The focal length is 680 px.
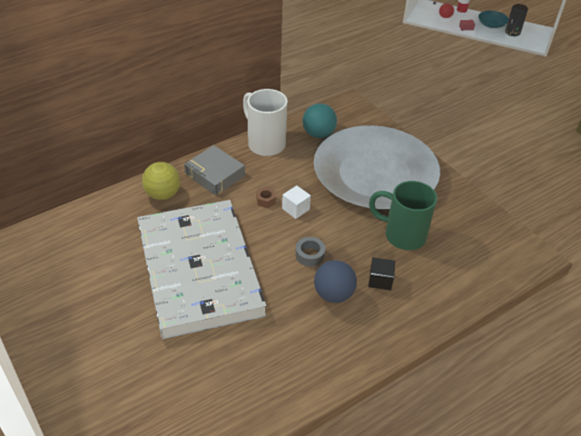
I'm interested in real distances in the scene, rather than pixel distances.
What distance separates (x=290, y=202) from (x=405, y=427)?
2.720 ft

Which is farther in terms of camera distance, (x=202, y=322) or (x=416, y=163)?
(x=416, y=163)

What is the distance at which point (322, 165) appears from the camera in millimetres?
1257

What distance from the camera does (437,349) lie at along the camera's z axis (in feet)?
3.355

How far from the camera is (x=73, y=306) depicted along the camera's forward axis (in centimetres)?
103.8

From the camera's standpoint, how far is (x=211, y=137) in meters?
1.717

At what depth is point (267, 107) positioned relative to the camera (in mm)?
1303

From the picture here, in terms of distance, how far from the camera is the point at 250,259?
1.082 m

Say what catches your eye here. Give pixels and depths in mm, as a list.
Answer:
- block [381,273]: 1061 mm
- ball [161,181]: 1159 mm
- box [214,170]: 1225 mm

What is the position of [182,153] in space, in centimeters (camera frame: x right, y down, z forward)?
(-27.0, -16.0, 169.1)

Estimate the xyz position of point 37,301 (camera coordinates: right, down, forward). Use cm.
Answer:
(-39.3, 12.9, 104.3)

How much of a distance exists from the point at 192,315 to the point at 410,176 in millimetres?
498

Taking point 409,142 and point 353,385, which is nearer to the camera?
point 353,385

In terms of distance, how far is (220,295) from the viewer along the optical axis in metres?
1.030

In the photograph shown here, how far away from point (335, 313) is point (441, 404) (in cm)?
85.6

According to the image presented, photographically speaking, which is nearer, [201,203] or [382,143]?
[201,203]

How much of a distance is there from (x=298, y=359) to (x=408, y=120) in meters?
1.751

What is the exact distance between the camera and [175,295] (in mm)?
1027
